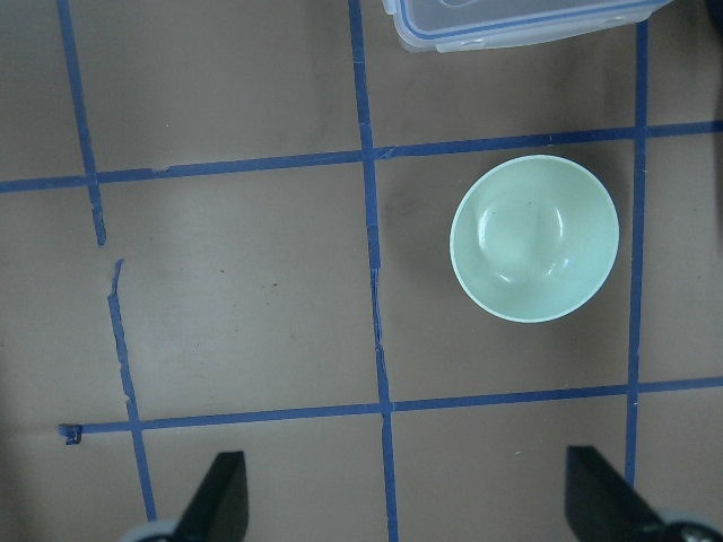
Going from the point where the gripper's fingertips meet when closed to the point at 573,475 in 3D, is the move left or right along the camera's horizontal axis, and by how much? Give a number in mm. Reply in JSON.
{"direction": "right", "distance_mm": 44}

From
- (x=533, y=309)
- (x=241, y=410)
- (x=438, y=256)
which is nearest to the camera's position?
(x=533, y=309)

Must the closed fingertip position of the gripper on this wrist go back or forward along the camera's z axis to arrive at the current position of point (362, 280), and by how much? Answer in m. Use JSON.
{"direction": "forward", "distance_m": 0.323}

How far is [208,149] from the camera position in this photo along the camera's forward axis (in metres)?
0.459

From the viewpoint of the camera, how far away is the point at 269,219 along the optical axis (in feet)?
1.547

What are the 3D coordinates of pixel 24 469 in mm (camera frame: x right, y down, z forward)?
(-342, 200, 525)

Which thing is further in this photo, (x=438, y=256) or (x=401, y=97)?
(x=438, y=256)

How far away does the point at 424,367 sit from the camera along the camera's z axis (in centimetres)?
50.0

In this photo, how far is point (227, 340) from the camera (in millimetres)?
495

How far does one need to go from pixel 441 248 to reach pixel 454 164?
0.249 feet

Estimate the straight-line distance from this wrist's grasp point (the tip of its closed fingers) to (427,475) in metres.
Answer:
0.395

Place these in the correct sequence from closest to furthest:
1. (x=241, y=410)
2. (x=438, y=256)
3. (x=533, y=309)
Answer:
1. (x=533, y=309)
2. (x=438, y=256)
3. (x=241, y=410)

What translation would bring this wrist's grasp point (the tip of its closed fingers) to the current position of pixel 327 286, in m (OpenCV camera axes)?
(-0.046, -0.044, 0.324)

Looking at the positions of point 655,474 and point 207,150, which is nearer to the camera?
point 207,150

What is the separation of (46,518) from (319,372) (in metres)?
0.327

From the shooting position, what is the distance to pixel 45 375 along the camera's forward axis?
50.4 centimetres

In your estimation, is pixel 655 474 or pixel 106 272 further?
pixel 655 474

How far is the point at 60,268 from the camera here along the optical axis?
0.481 metres

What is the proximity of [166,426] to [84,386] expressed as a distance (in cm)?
8.7

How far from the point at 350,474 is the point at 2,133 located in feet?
1.471

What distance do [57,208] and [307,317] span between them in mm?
245

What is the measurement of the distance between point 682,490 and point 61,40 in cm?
71.7

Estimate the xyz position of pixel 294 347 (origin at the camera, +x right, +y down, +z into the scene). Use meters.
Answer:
(-0.066, 0.072, 0.496)

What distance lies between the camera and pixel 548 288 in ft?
1.505

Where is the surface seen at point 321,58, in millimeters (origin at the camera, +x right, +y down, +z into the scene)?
(-36, -180, 444)

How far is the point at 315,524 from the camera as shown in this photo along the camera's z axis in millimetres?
536

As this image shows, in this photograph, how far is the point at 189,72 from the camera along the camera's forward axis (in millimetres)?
447
